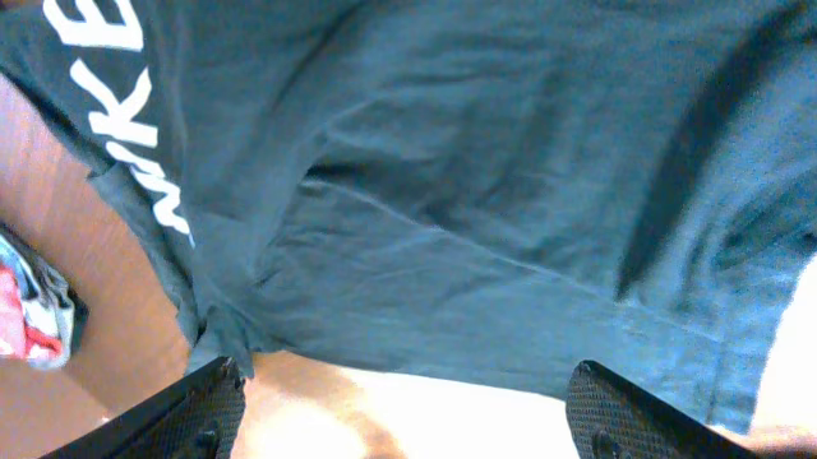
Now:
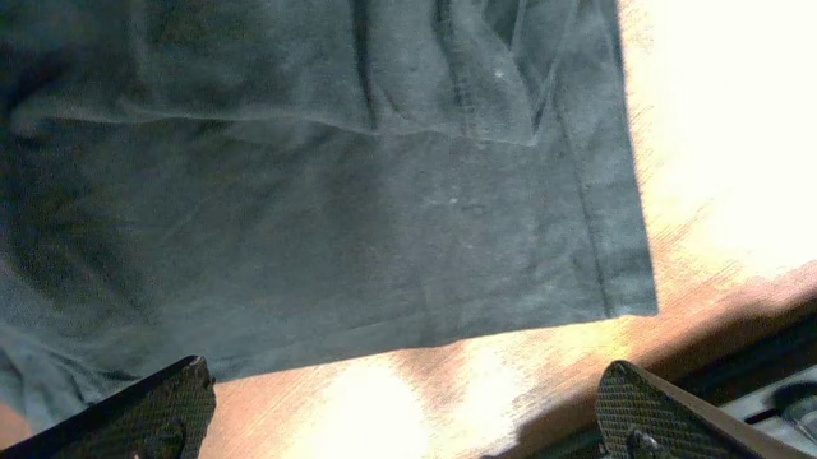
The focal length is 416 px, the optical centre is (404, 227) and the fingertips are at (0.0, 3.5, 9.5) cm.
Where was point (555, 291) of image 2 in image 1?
[674, 397]
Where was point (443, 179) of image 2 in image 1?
[626, 314]
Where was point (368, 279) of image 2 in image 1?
[532, 348]
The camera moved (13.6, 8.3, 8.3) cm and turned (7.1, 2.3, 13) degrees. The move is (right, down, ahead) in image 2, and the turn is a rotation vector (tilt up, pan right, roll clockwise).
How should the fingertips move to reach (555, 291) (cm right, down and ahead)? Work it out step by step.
Match in image 1: (674, 397)
Lens distortion: small
With the camera's turn undone = (674, 397) rotated by (-7.1, -2.3, -13) degrees = (701, 388)
Parallax in x = 701 - 555 = 146 px
Pixels from centre = 701 - 404 = 297 px
Depth = (focal length × move right - pixels from centre × move ahead) / parallax = (416 × 13.6 - 297 × 8.3) / 146 = (5657.6 - 2465.1) / 146 = 3192.5 / 146 = 21.9 cm
Right of the camera = (x - centre x) × depth / focal length = (555 - 404) × 21.9 / 416 = 7.9 cm
Down from the camera = (y - centre y) × depth / focal length = (291 - 227) × 21.9 / 416 = 3.4 cm
Offset = (right, down, depth) - fingertips = (7.9, 3.4, 21.9) - (0.0, 3.5, 9.5) = (7.9, -0.1, 12.4) cm
Between the fingers? no
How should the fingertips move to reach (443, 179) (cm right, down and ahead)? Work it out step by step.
Match in image 1: (626, 314)
Lens distortion: small
With the camera's turn undone = (626, 314) rotated by (-7.1, -2.3, -13) degrees = (630, 315)
Parallax in x = 630 - 443 = 187 px
Pixels from centre = 630 - 404 = 226 px
Depth = (focal length × move right - pixels from centre × move ahead) / parallax = (416 × 13.6 - 226 × 8.3) / 187 = (5657.6 - 1875.8) / 187 = 3781.8 / 187 = 20.2 cm
Right of the camera = (x - centre x) × depth / focal length = (443 - 404) × 20.2 / 416 = 1.9 cm
Down from the camera = (y - centre y) × depth / focal length = (179 - 227) × 20.2 / 416 = -2.3 cm
Offset = (right, down, depth) - fingertips = (1.9, -2.3, 20.2) - (0.0, 3.5, 9.5) = (1.9, -5.8, 10.7) cm
Between the fingers? no
